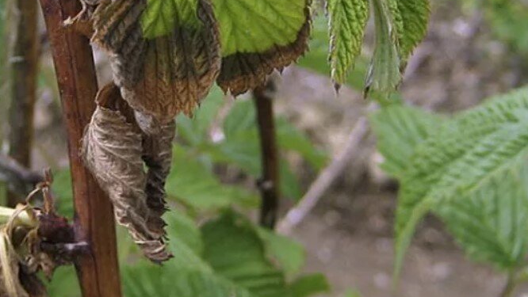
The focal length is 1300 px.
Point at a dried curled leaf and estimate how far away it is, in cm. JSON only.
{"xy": [121, 168], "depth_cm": 27.9}
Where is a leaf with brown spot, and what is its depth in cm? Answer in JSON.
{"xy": [249, 0], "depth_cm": 27.9}
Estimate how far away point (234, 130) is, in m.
0.651
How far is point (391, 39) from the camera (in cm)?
28.4
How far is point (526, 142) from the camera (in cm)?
41.3
